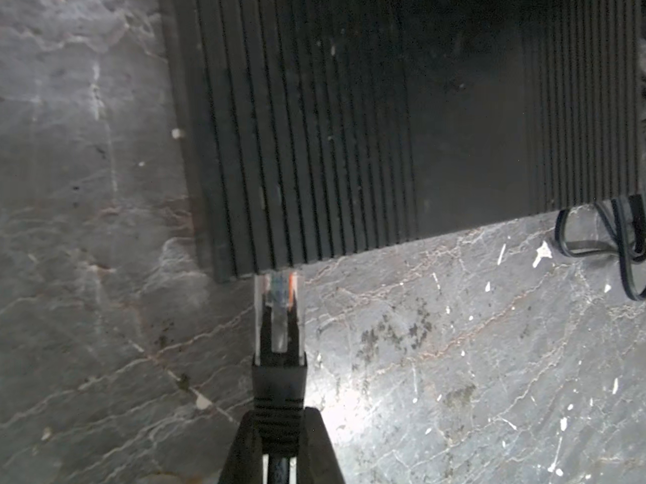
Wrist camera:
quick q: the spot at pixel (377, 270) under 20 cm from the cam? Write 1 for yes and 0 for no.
1
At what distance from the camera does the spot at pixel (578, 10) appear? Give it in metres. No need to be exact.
0.11 m
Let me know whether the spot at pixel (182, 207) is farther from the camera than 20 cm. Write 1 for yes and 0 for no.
0
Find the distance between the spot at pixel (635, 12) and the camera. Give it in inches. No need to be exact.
5 in
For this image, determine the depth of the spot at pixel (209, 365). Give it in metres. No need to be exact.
0.09 m
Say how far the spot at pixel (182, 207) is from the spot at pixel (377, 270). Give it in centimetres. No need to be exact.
6 cm
